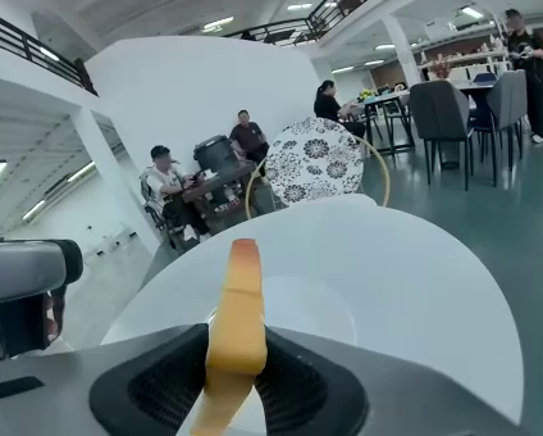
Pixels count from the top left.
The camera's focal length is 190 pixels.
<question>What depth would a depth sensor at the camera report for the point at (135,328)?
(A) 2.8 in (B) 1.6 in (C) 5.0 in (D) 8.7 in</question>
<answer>(D) 8.7 in</answer>
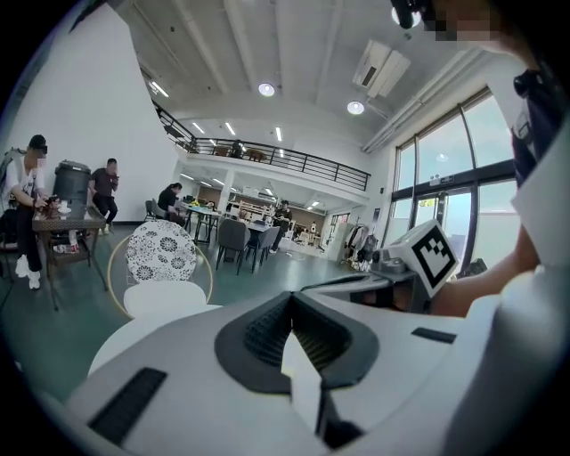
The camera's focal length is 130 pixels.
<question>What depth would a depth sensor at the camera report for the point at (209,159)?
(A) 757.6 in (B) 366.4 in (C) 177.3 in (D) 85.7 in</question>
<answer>(C) 177.3 in</answer>
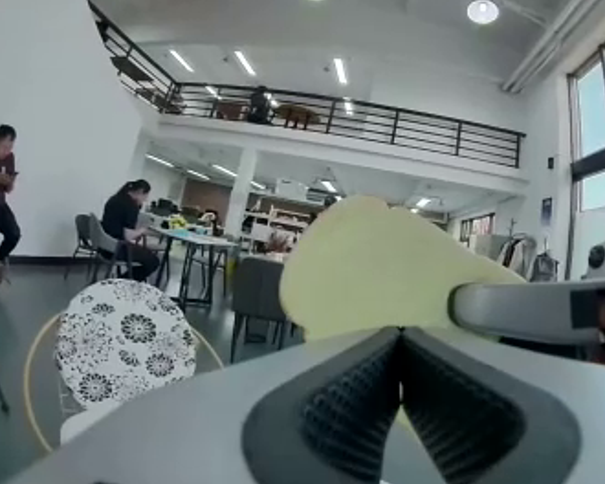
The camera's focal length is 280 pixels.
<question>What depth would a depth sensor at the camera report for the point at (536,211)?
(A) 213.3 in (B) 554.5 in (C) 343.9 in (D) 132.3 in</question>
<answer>(D) 132.3 in</answer>
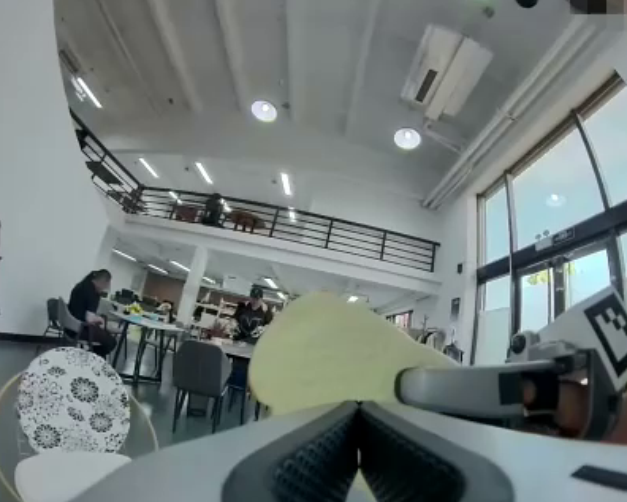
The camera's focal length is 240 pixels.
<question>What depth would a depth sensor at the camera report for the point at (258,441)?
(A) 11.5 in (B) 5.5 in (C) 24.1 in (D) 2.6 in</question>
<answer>(D) 2.6 in</answer>
